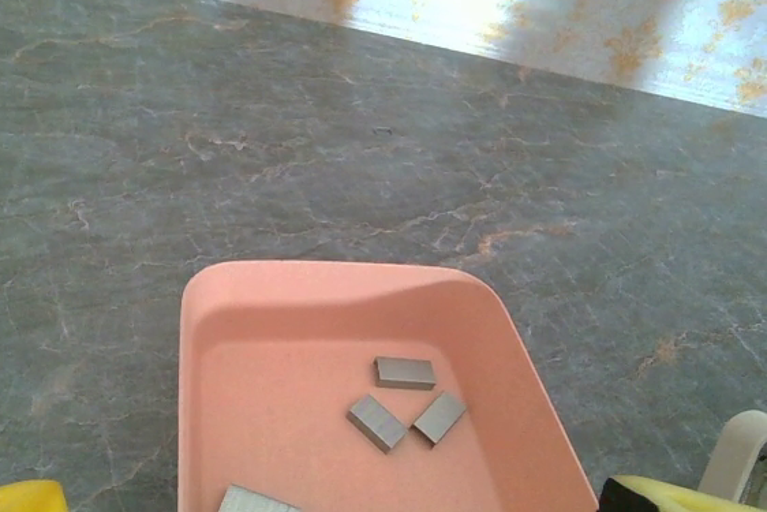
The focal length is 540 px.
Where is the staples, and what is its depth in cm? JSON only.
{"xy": [377, 422], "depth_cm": 21.9}
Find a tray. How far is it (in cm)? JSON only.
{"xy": [330, 273], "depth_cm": 22.3}
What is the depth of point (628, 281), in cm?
32.7
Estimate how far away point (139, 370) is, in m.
0.22
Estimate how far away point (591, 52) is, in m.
0.51
